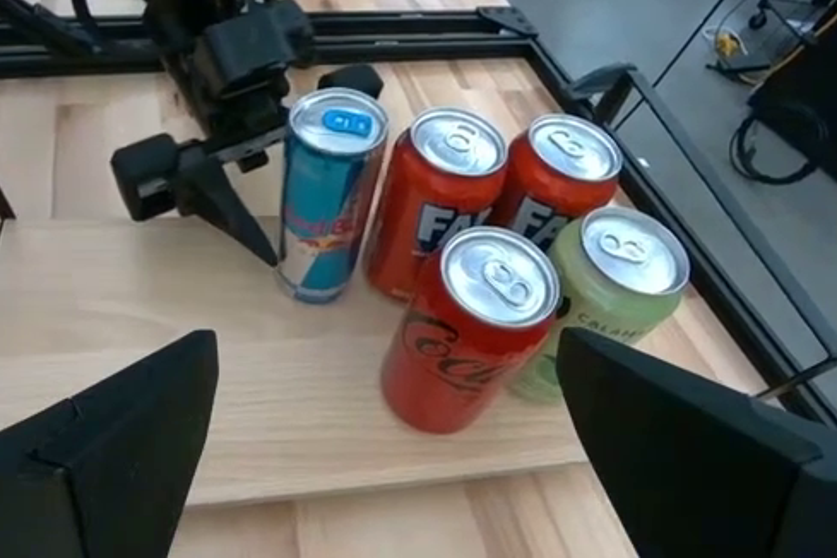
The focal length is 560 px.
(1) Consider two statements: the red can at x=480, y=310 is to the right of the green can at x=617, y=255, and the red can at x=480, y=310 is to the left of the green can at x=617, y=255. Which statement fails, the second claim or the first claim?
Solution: The first claim
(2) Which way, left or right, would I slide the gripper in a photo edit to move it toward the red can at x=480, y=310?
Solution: Right
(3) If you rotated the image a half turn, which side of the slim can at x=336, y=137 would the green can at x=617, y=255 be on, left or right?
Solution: Left
